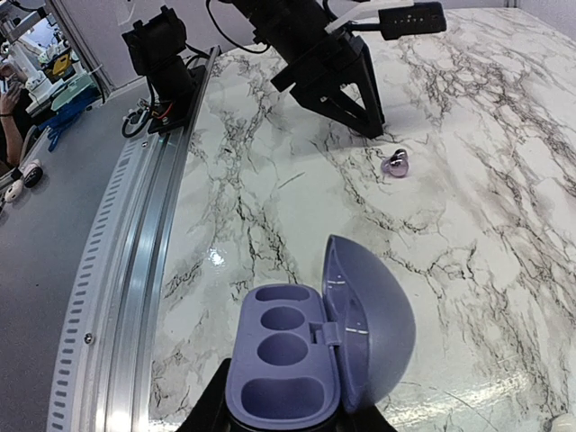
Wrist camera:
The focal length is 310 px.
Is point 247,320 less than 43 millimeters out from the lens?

No.

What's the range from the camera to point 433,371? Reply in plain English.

The picture puts point 433,371 at a depth of 155 millimeters.

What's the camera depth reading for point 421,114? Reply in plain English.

The distance between the lens and point 421,114 is 296 millimeters.

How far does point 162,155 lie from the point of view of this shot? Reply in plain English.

The distance from the camera to point 162,155 is 381 millimeters.

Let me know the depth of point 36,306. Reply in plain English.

Point 36,306 lies at roughly 279 millimeters from the camera.

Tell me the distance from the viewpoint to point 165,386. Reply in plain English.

The distance from the camera to point 165,386 is 191 millimeters.

